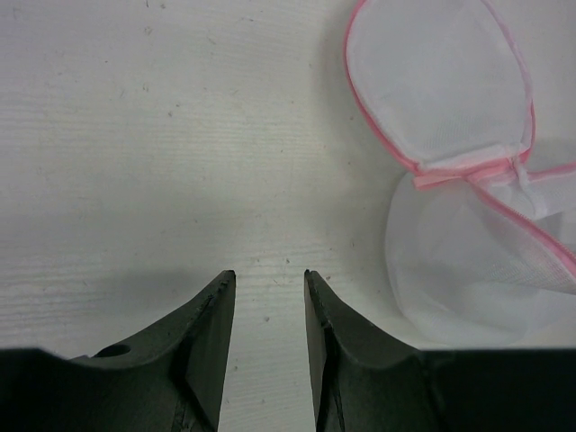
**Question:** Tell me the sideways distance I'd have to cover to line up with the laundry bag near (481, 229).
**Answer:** Right: 9.7 centimetres.

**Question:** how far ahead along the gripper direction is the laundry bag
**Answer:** 2.5 centimetres.

